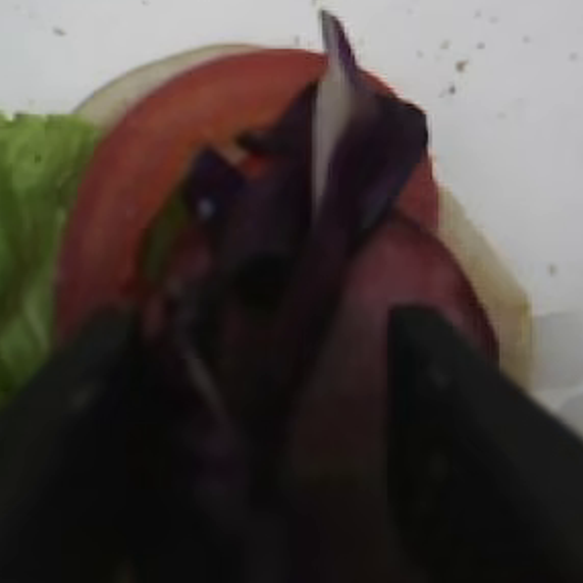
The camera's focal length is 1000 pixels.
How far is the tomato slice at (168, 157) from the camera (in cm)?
15.1
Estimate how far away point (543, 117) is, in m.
0.172
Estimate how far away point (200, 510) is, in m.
0.123
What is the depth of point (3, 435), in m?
0.087
